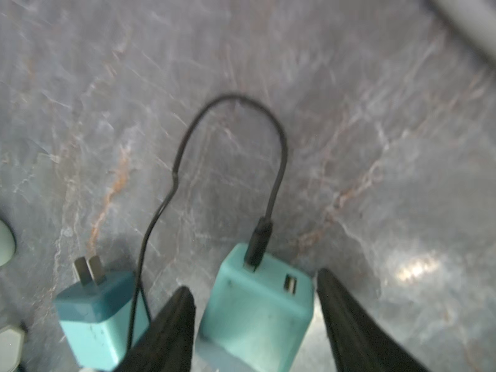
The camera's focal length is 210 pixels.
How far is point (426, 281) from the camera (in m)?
0.09
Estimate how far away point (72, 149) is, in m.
0.14
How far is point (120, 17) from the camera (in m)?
0.13
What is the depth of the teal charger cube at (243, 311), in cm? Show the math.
Real size ≈ 3.9 cm
Opposite edges: (210, 297), (303, 337)
Size in pixels = √((303 − 210)² + (337 − 297)²) = 101 px
Distance = focal length × real size / size in pixels = 210 × 3.9 / 101 = 8.1 cm
